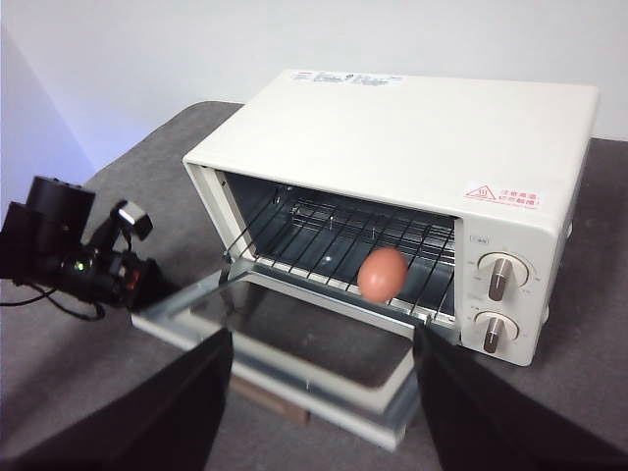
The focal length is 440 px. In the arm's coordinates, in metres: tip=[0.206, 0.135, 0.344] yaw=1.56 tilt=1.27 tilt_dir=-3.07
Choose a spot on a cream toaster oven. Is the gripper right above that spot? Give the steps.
Cream toaster oven: pixel (392, 129)
Going straight down, the gripper lands: below the image
Error right in the image ≈ 0.044 m
Error up in the image ≈ 0.317 m
Image right, in the arm's axes = (cos(yaw), sin(yaw)) = (cos(1.56), sin(1.56)) = (0.011, 1.000)
Image up, in the arm's axes = (-sin(yaw), cos(yaw)) = (-1.000, 0.011)
Move = error right · image right + error up · image up = 0.044 · (0.011, 1.000) + 0.317 · (-1.000, 0.011) = (-0.317, 0.047) m
Goal = tip + move = (0.206, 0.135) + (-0.317, 0.047) = (-0.111, 0.182) m
Distance to move = √((-0.317)² + 0.047²) = 0.320 m
Lined up (within 0.02 m)? 0.320 ≥ 0.02, so no
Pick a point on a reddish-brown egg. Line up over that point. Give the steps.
Reddish-brown egg: pixel (382, 274)
Going straight down, the gripper lands: below the image
Error right in the image ≈ 0.009 m
Error up in the image ≈ 0.232 m
Image right, in the arm's axes = (cos(yaw), sin(yaw)) = (cos(1.56), sin(1.56)) = (0.011, 1.000)
Image up, in the arm's axes = (-sin(yaw), cos(yaw)) = (-1.000, 0.011)
Move = error right · image right + error up · image up = 0.009 · (0.011, 1.000) + 0.232 · (-1.000, 0.011) = (-0.232, 0.012) m
Goal = tip + move = (0.206, 0.135) + (-0.232, 0.012) = (-0.026, 0.147) m
Distance to move = √((-0.232)² + 0.012²) = 0.232 m
Lined up before the move (within 0.02 m)? 0.232 ≥ 0.02, so no
